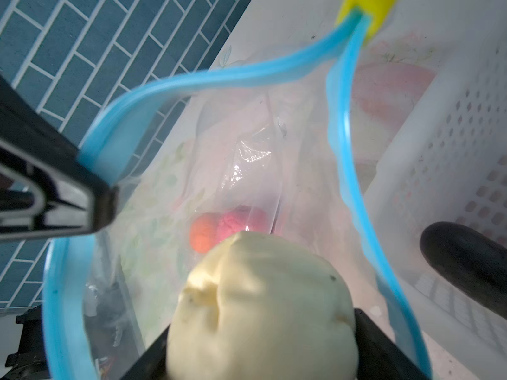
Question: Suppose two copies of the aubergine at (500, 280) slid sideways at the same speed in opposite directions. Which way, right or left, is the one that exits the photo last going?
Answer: left

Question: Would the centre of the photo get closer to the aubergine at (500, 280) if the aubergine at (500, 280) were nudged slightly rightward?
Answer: no

